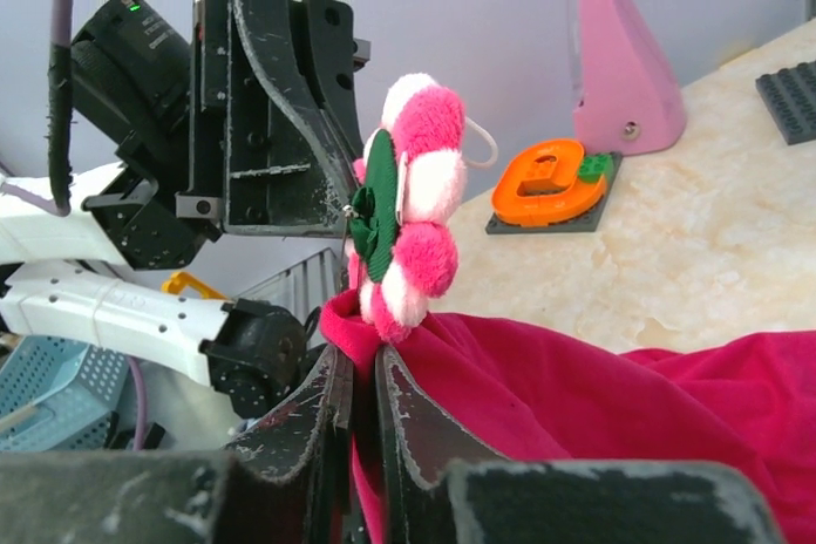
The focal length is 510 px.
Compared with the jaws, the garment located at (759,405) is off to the right.
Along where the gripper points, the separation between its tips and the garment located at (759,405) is 2.7 inches.
